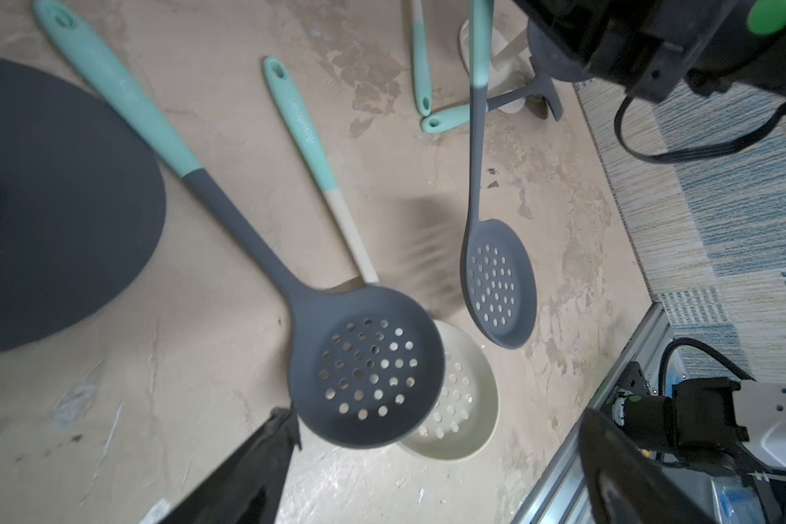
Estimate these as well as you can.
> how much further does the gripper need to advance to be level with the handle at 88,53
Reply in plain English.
Looking down the gripper's axis, the fingertips are behind the handle at 88,53 by 14 centimetres.
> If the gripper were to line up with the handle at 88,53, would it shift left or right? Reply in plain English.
To bring the tool in line with the handle at 88,53, nudge it left.
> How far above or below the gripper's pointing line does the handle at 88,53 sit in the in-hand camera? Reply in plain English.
The TCP, moving up or down in the tool frame to center on the handle at 88,53, needs to go 9 centimetres up.
